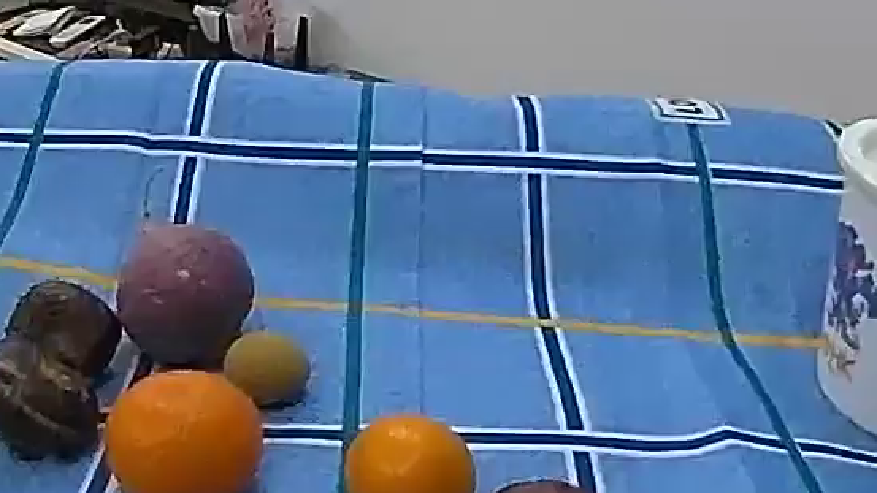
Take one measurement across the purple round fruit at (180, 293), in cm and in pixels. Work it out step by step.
Physical span ≈ 4.7 cm
Endpoints: (124, 265), (242, 324)
Apparent span = √((242 − 124)² + (324 − 265)²) = 132 px
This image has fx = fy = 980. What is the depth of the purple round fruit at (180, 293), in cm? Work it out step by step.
Depth = focal length × physical span ÷ apparent span = 980 × 4.7 ÷ 132 = 34.9 cm
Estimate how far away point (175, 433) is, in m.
0.274
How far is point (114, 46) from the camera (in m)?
1.834
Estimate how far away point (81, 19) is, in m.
2.043
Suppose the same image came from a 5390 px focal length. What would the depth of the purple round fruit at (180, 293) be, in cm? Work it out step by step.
Depth = focal length × physical span ÷ apparent span = 5390 × 4.7 ÷ 132 = 191.9 cm
